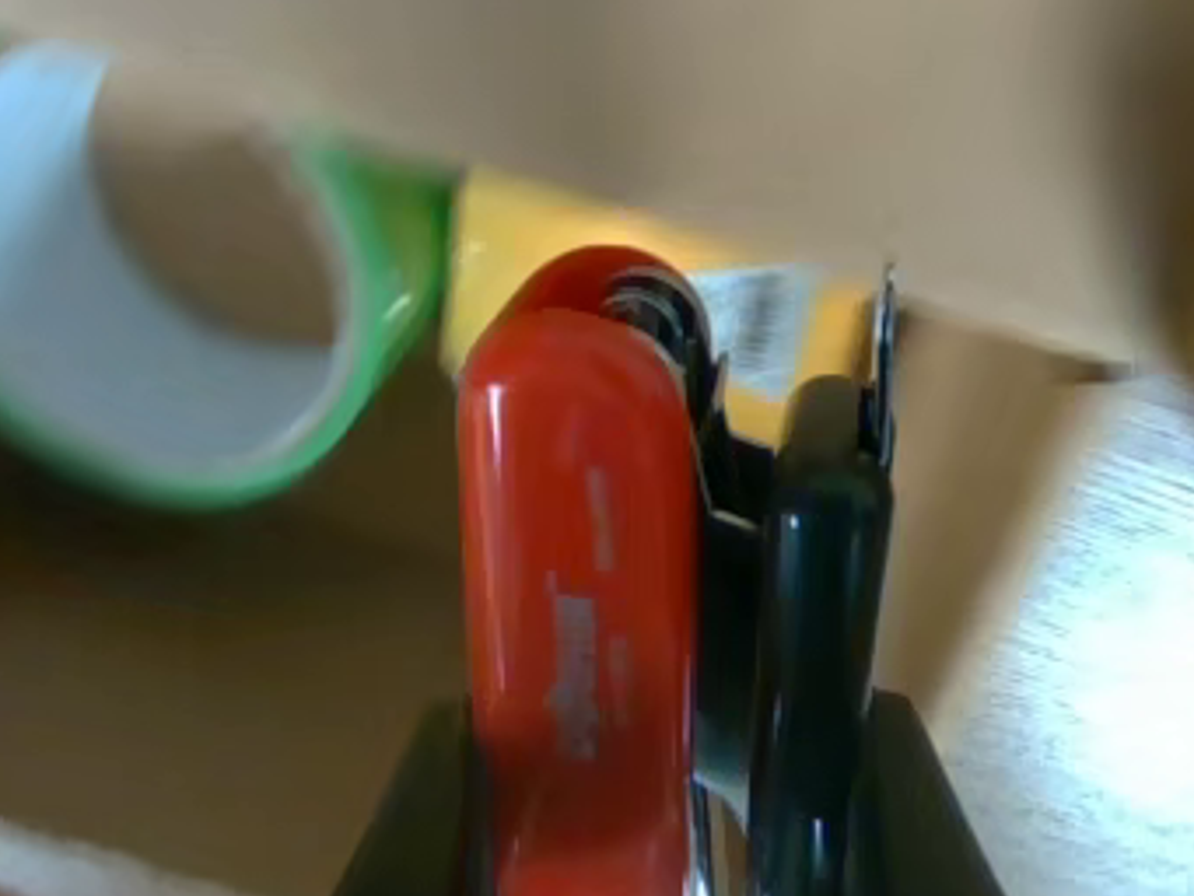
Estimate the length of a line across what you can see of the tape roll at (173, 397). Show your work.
Actual size ≈ 6.7 cm
Opposite edges: (68, 475), (184, 163)
Size in pixels = √((184 − 68)² + (475 − 163)²) = 333 px
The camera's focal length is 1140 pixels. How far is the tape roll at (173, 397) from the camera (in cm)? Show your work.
Distance = focal length × actual size ÷ size in pixels = 1140 × 6.7 ÷ 333 = 22.9 cm
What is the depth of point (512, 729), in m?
0.08
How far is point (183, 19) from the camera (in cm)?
12.1
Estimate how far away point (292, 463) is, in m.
0.21
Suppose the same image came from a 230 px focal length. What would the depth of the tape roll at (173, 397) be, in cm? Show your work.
Distance = focal length × actual size ÷ size in pixels = 230 × 6.7 ÷ 333 = 4.6 cm
